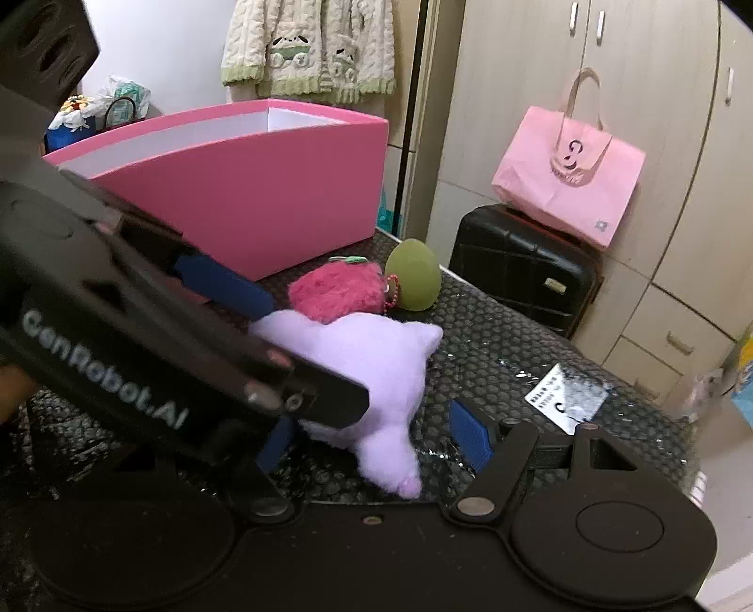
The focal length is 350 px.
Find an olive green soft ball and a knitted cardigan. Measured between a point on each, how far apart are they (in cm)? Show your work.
Olive green soft ball: pixel (412, 260), depth: about 22.3 cm
Knitted cardigan: pixel (320, 50), depth: about 78.8 cm
Gap in the image plane: about 79.1 cm
Depth gap = 78.8 - 22.3 = 56.5 cm
Total distance = sqrt(gap in the image plane^2 + depth gap^2) = sqrt(79.1^2 + 56.5^2) = 97.2 cm
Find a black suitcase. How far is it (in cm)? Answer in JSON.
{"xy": [532, 269], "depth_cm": 71.0}
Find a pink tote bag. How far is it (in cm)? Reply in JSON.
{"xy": [563, 171], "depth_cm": 64.9}
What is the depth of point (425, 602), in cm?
3.5
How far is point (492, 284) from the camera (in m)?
0.795
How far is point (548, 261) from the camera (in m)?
0.681
